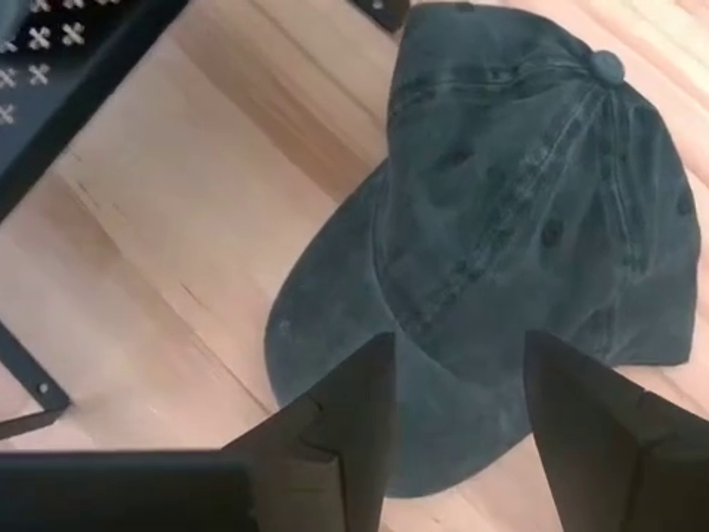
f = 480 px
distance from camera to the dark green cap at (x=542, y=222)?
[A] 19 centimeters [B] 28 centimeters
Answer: A
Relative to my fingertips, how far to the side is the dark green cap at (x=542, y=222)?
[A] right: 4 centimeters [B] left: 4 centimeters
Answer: A
